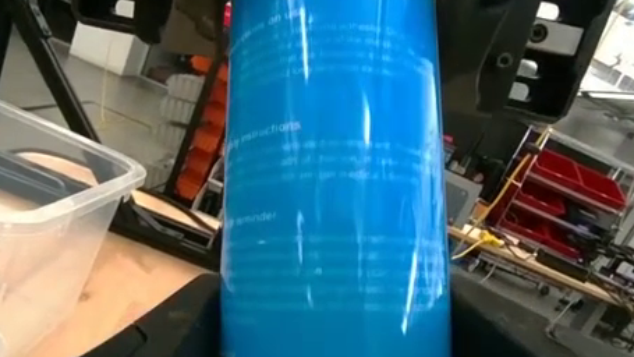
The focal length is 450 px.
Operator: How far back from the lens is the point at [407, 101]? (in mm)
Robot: Roughly 90 millimetres.
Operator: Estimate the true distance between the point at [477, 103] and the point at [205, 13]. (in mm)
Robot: Roughly 89 millimetres.
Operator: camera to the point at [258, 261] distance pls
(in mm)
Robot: Roughly 82 millimetres.
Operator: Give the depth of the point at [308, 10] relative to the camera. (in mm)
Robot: Roughly 91 millimetres.
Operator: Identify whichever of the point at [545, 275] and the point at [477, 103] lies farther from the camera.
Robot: The point at [545, 275].
